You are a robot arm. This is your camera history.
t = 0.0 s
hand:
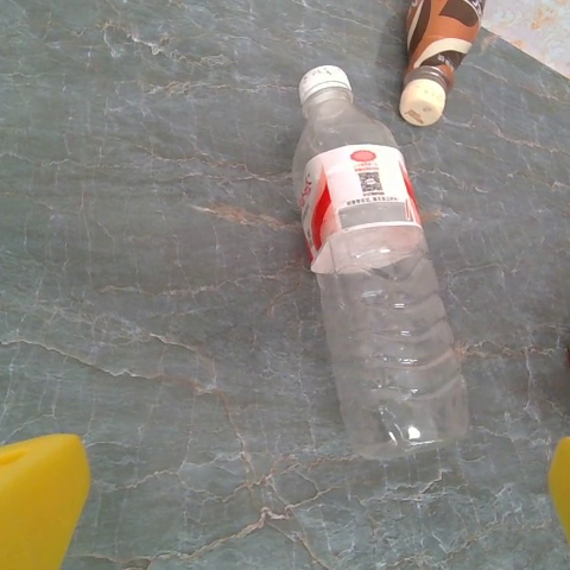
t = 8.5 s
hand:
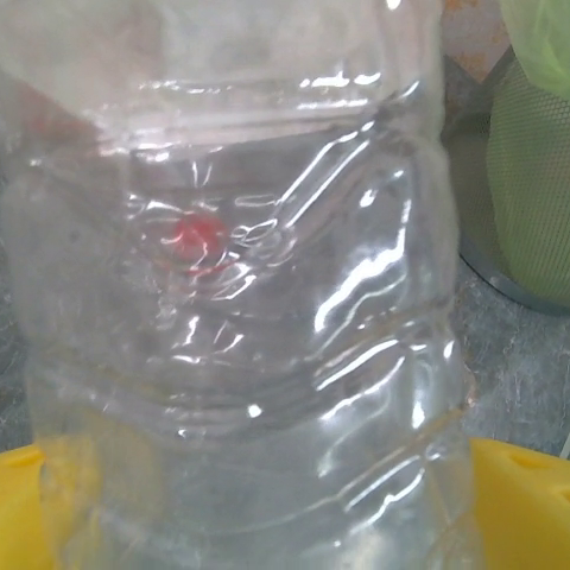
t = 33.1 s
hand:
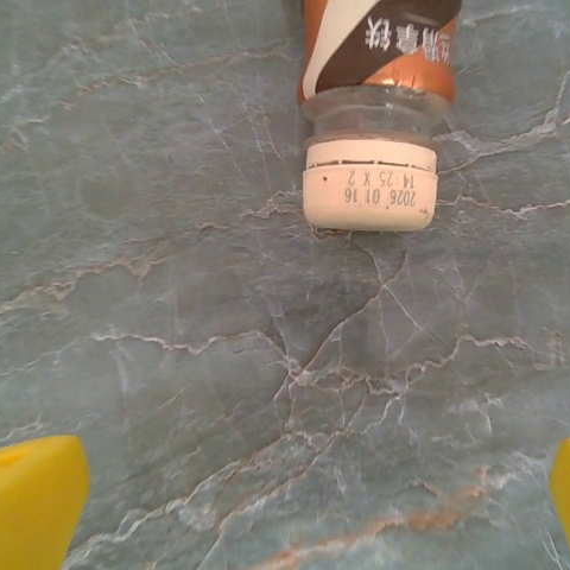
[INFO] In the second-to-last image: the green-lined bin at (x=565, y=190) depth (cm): 30
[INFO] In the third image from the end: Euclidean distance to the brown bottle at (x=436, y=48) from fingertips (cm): 34
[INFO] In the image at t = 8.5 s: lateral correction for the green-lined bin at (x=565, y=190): right
